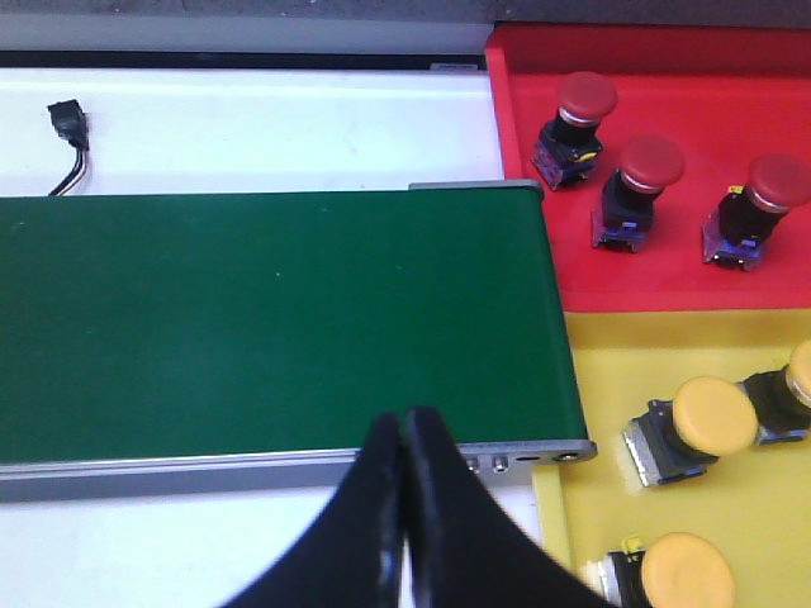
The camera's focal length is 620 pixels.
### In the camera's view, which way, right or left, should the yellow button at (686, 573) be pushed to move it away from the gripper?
Right

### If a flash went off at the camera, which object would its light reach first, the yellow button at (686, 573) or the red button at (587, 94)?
The yellow button

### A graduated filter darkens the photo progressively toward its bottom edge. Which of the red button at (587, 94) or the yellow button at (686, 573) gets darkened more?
The yellow button

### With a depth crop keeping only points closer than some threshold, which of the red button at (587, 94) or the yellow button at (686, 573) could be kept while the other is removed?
The yellow button

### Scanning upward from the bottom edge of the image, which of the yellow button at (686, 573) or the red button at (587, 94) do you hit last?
The red button

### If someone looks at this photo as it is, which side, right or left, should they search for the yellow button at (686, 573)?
Right

